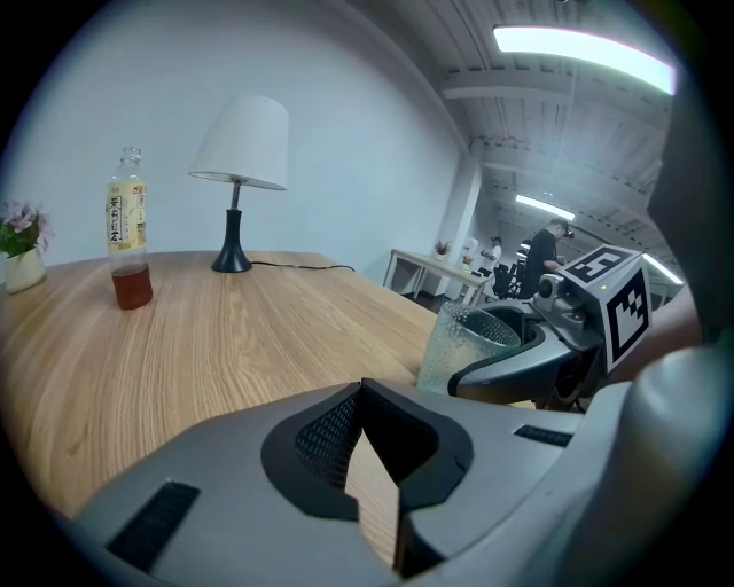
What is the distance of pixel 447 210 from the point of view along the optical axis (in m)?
2.172

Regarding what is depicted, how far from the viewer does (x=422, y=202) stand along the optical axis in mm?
1747

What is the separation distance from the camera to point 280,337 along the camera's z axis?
18.8cm

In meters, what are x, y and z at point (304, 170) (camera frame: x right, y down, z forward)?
(-0.364, -0.724, 0.893)

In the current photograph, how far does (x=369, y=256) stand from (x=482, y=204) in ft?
10.117

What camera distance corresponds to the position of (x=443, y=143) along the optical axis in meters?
1.548

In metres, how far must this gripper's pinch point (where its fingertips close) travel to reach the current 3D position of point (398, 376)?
0.088

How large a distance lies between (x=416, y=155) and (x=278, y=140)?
66.15 inches

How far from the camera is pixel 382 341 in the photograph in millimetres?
236

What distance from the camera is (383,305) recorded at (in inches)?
13.55

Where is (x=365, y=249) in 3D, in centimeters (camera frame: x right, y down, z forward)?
(0.3, -35.7, 149.4)

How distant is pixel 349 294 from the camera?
1.170ft

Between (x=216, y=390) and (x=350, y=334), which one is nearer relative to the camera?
(x=216, y=390)

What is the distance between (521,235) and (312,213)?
556.8 cm

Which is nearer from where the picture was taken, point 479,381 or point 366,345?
point 479,381

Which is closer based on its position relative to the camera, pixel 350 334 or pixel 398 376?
pixel 398 376

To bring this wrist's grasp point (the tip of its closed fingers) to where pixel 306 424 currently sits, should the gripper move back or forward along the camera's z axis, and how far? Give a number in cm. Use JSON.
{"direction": "back", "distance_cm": 4.8}

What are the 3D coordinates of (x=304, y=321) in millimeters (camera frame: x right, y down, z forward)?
(-84, 44, 232)

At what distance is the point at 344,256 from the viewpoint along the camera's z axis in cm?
137.7

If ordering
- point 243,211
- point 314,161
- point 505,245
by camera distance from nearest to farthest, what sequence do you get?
point 243,211
point 314,161
point 505,245

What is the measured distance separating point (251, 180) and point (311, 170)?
87.9cm

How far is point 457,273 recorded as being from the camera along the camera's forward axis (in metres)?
1.301

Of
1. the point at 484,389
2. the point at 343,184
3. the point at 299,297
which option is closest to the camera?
the point at 484,389

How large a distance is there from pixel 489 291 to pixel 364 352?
4792 mm

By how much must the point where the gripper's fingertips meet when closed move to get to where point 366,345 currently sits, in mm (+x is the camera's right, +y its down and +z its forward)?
(-6, 19, 109)

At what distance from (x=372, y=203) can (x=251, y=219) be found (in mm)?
906

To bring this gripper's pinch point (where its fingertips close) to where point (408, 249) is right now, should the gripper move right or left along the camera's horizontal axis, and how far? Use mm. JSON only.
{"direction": "right", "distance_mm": 501}
